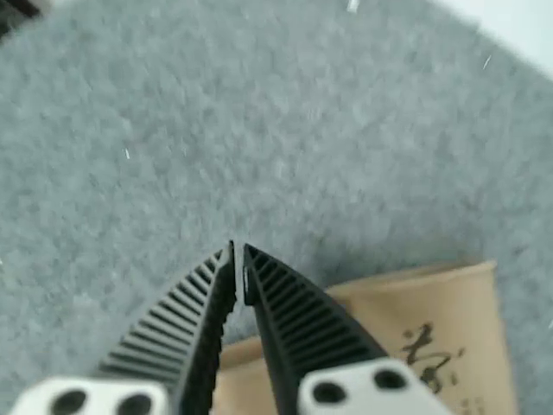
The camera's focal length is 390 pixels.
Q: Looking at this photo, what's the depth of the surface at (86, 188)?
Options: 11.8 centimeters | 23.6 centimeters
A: 23.6 centimeters
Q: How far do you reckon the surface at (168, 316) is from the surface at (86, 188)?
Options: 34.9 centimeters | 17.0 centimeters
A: 17.0 centimeters
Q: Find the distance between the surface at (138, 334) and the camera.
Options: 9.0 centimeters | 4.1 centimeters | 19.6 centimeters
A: 9.0 centimeters
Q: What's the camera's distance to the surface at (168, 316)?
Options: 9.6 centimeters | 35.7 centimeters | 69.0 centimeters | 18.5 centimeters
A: 9.6 centimeters
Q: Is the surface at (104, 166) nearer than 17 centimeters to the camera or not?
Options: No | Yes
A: No
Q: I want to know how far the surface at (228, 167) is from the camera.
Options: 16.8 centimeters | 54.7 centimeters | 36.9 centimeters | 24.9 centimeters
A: 24.9 centimeters
